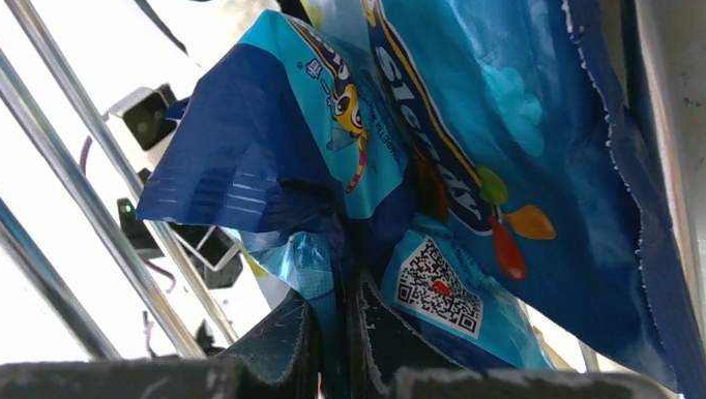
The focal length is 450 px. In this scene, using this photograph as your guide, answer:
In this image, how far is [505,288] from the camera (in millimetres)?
145

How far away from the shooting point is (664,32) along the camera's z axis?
0.376 feet

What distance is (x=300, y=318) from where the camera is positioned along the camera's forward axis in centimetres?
9.5

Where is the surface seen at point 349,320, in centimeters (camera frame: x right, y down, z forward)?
(-0.1, 2.8, 10.3)

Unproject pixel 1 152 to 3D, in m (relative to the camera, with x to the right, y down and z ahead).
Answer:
(-0.630, -0.084, 0.792)

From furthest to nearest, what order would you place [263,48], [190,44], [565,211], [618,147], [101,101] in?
1. [101,101]
2. [190,44]
3. [263,48]
4. [565,211]
5. [618,147]

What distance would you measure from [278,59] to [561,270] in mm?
92

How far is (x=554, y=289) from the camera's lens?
0.402 ft

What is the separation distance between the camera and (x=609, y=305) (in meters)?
0.105

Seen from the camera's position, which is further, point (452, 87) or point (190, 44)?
point (190, 44)

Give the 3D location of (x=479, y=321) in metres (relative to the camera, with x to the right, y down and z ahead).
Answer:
(0.038, 0.036, 0.132)

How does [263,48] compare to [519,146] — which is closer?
[519,146]

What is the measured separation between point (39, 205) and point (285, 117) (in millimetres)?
921

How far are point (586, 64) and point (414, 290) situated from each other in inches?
3.10

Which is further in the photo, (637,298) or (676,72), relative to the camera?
(676,72)

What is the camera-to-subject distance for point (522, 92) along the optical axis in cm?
8.6

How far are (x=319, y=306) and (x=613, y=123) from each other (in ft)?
0.233

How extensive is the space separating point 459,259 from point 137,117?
0.328 meters

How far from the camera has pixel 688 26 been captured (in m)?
0.108

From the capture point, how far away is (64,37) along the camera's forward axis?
76.5 centimetres

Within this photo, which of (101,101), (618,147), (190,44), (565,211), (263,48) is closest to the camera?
(618,147)

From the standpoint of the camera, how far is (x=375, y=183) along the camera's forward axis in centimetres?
13.2
